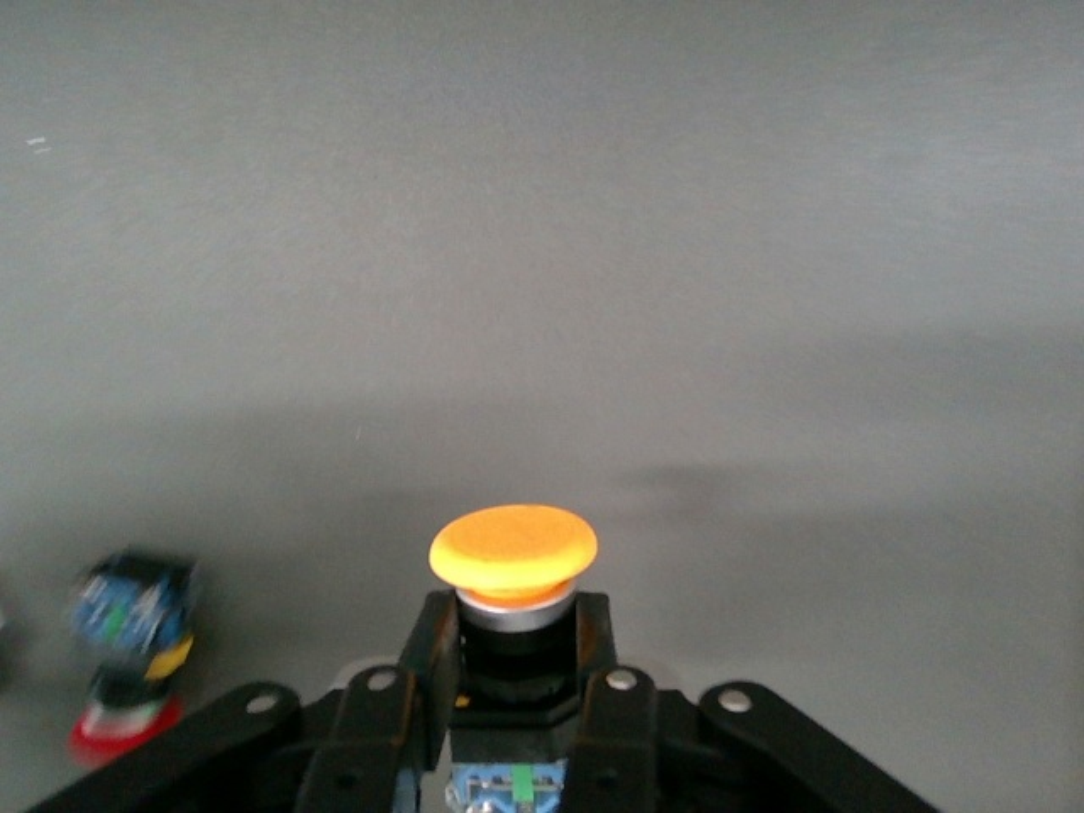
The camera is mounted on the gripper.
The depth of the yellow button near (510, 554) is 15.1 centimetres.
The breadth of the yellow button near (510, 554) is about 3.8 centimetres.
